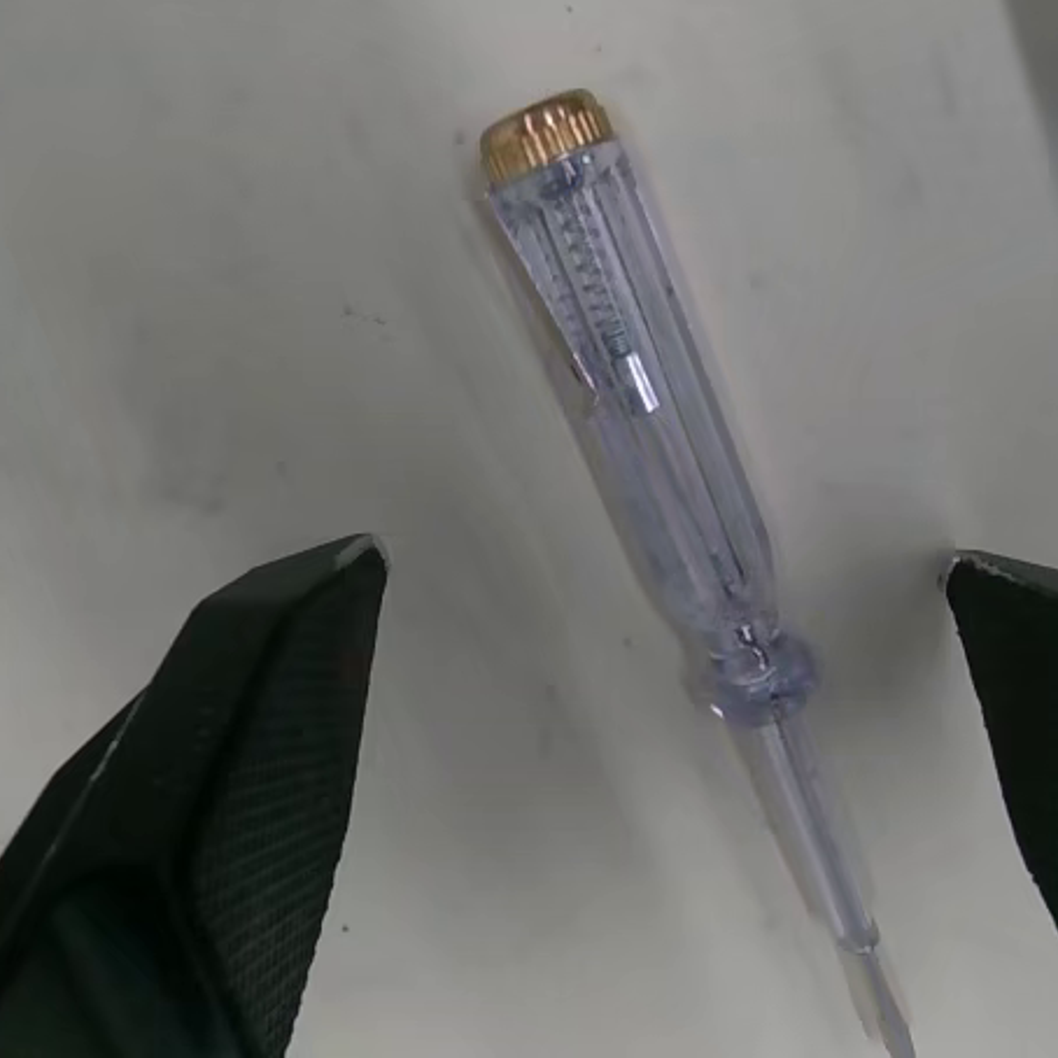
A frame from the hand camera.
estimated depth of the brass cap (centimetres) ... 9
